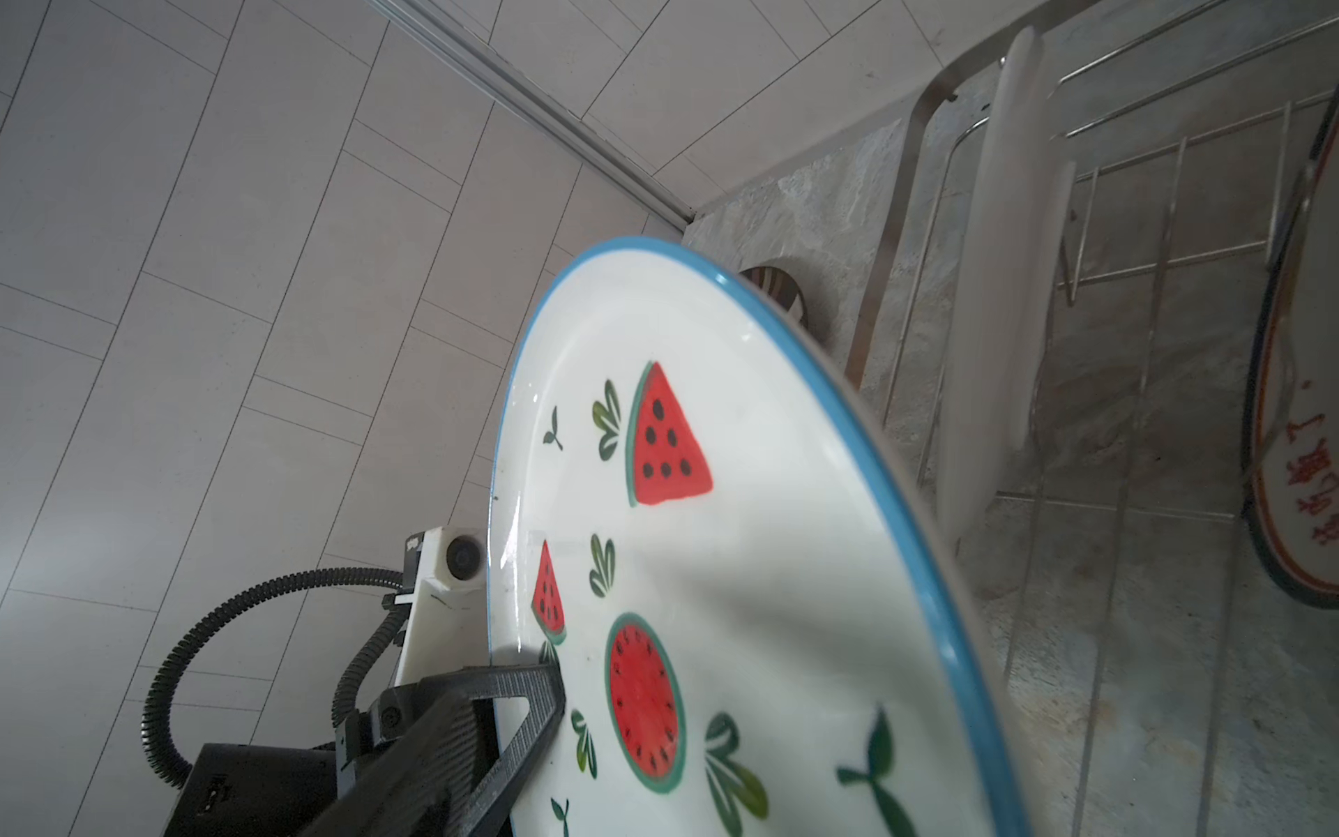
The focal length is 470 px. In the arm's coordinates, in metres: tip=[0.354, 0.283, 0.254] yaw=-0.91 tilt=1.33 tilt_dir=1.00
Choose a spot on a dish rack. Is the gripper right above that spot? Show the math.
Dish rack: pixel (1174, 672)
Going straight down, the gripper lands at: (706, 731)
Gap right in the picture: about 0.052 m
Gap up in the picture: about 0.034 m
Picture right, in the arm's axes = (cos(yaw), sin(yaw)) = (cos(-0.91), sin(-0.91)) = (0.614, -0.790)
Picture up, in the arm's axes = (-sin(yaw), cos(yaw)) = (0.790, 0.614)
Move = gap right * picture right + gap up * picture up = 0.052 * (0.614, -0.790) + 0.034 * (0.790, 0.614) = (0.059, -0.020) m
Goal = tip + move = (0.354, 0.283) + (0.059, -0.020) = (0.413, 0.263) m
Length of the move = sqrt(0.059^2 + (-0.020)^2) = 0.062 m
Lined up (within 0.02 m)? 0.062 >= 0.02, so no
